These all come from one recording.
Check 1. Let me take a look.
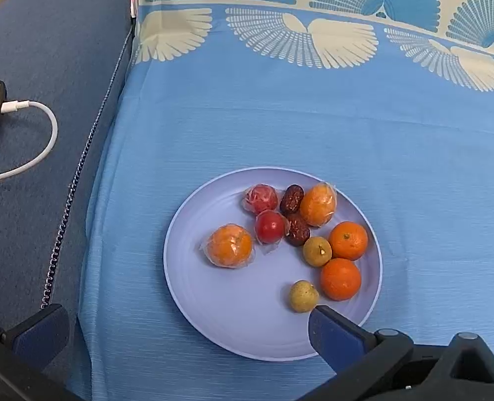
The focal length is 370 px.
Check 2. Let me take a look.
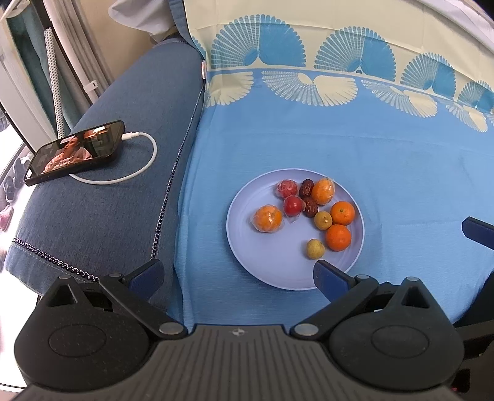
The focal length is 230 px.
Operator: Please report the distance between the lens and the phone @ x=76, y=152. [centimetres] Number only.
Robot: 22.9
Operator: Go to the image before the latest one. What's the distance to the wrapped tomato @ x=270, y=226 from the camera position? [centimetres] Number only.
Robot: 32.9
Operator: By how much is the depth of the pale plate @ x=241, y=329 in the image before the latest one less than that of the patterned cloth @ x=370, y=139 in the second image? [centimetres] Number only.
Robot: 12.5
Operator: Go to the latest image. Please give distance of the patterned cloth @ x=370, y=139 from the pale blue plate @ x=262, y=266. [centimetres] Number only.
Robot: 35.3
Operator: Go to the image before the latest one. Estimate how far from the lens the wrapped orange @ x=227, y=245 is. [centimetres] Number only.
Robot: 30.5
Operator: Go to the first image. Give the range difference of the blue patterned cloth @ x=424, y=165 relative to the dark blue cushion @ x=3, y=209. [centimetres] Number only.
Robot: 20.8
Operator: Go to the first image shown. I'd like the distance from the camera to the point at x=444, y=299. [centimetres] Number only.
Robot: 31.9
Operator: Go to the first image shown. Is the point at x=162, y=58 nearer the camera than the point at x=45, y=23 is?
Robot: no
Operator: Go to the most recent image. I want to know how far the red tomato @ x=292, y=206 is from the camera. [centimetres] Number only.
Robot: 31.8
